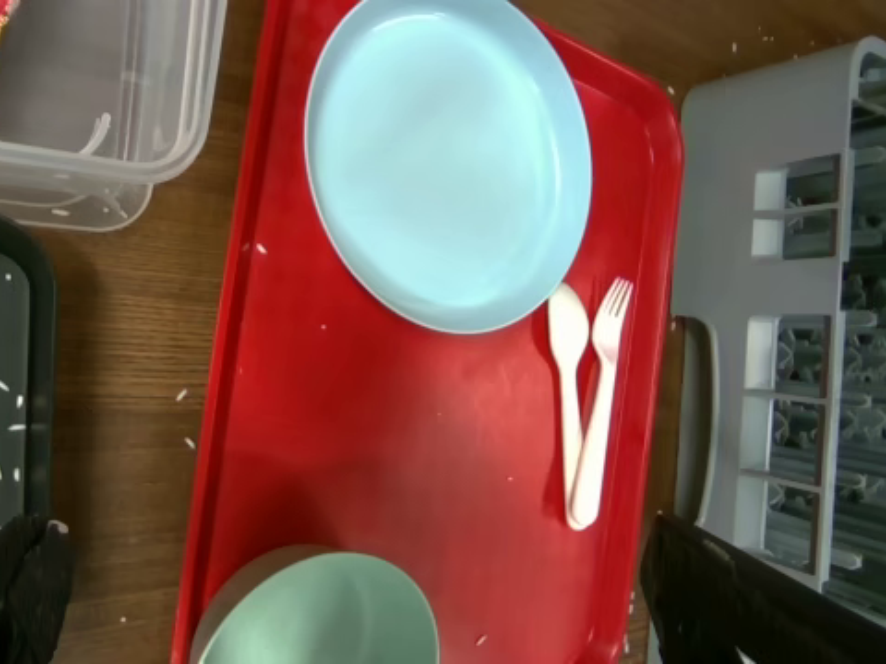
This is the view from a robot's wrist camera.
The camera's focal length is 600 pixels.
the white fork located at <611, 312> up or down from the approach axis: Down
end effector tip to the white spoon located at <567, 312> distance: 30.7 cm
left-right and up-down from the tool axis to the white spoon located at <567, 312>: Right: 13.0 cm, down: 7.8 cm
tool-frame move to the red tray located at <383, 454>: Right: 1.4 cm, down: 12.7 cm, forward: 18.9 cm
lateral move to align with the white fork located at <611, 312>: Right: 16.6 cm
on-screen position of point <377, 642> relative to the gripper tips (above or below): Below
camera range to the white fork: 38.8 cm
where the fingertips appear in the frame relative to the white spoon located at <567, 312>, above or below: Below
